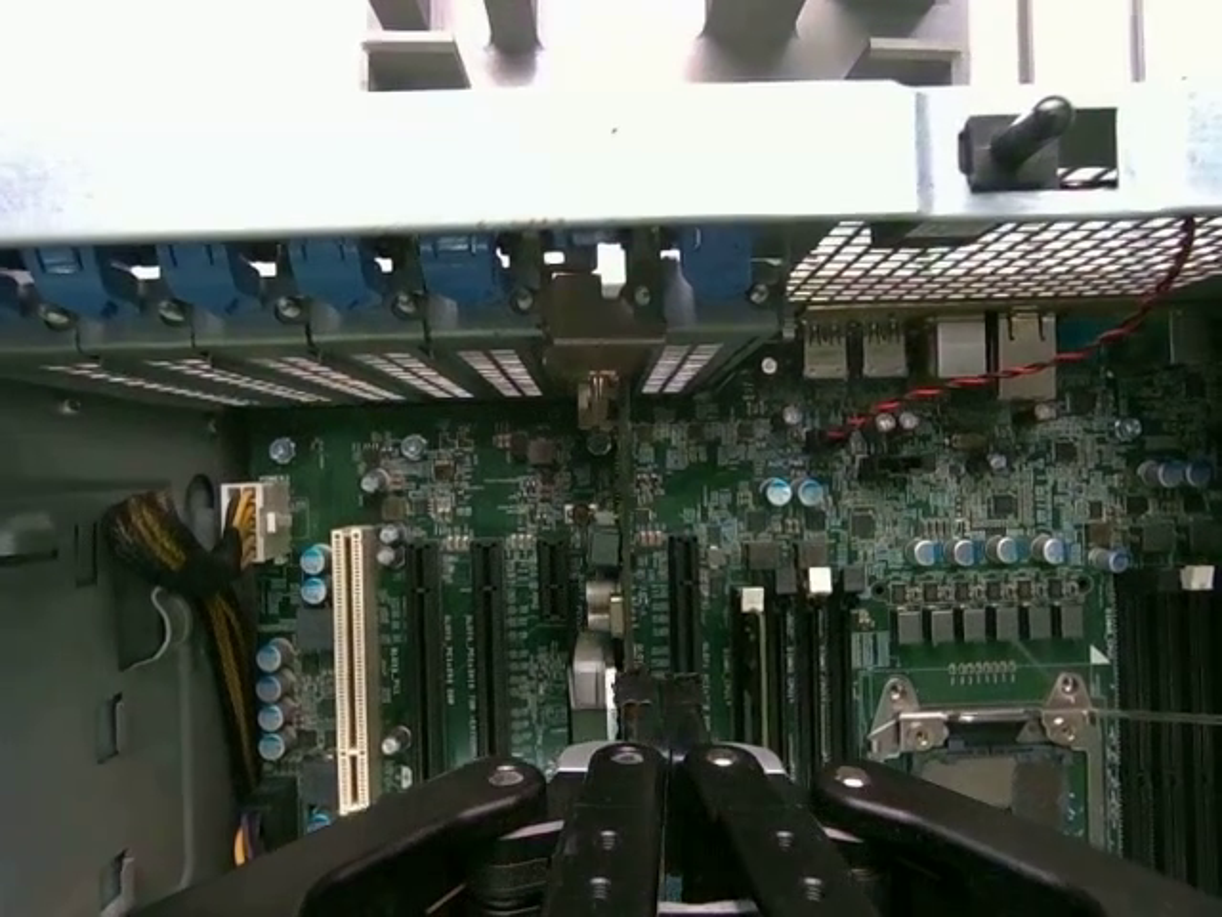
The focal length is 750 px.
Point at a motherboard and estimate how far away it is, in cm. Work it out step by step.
Location: (888, 587)
Endpoints: (258, 615), (1193, 586)
Apparent span = sqrt((1193 - 258)^2 + (615 - 586)^2) = 935 px
Real span: about 28.8 cm
Distance from the camera = focal length * real span / apparent span = 750 * 28.8 / 935 = 23.1 cm
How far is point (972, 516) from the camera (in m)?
0.239
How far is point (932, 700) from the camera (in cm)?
23.7
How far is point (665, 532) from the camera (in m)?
0.237
